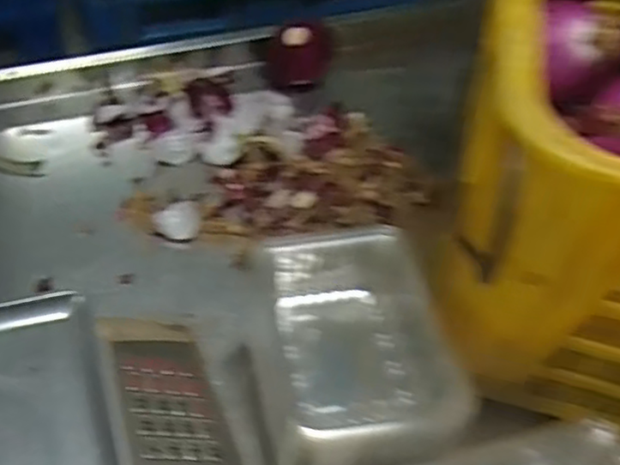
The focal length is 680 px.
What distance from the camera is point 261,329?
0.59 meters

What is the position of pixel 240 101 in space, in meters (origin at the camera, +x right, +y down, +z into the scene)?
(-0.098, -0.164, 0.925)

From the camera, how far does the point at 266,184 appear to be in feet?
2.66

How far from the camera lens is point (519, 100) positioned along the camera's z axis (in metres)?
0.47

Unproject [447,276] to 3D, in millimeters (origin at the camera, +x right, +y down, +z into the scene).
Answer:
(103, 39, 579)

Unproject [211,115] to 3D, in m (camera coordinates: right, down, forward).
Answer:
(-0.131, -0.144, 0.890)

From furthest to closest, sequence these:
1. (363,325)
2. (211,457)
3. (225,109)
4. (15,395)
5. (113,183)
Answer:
(225,109)
(113,183)
(363,325)
(211,457)
(15,395)

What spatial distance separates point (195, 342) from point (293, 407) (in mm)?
148

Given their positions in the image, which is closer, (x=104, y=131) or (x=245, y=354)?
(x=245, y=354)

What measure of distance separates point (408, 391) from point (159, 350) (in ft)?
0.71

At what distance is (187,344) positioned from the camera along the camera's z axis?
62.7 cm

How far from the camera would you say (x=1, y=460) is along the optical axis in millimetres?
443

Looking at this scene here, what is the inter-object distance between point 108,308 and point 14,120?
0.35 m

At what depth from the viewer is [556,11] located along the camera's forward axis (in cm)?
67.0

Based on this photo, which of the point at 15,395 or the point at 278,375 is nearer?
the point at 15,395

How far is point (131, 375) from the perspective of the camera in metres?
0.54

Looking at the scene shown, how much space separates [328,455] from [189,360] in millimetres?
168

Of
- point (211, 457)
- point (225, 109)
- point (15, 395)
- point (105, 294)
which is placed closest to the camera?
point (15, 395)

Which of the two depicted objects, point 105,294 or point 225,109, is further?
point 225,109

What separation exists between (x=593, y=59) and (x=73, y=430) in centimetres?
51.3

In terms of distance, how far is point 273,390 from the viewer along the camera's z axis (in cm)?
55.6

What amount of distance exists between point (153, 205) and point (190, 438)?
33.5 centimetres

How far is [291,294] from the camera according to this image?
24.16 inches
